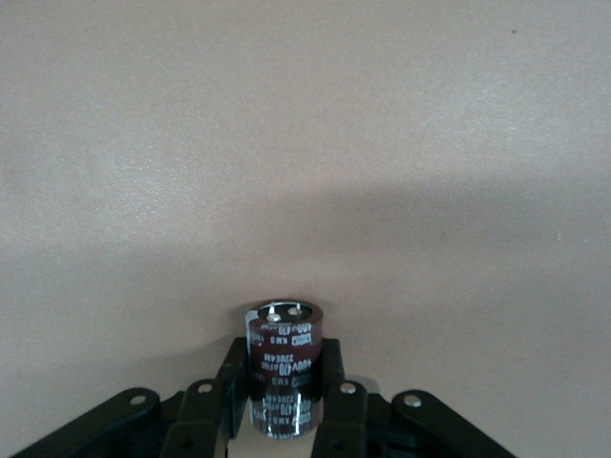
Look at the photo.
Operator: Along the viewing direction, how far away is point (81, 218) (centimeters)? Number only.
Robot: 15.8
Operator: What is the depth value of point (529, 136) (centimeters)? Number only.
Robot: 15.8
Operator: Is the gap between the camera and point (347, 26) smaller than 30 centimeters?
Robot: yes
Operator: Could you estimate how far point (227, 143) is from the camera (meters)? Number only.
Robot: 0.156
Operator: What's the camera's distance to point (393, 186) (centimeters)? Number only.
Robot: 15.9
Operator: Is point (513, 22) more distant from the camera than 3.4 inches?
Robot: yes
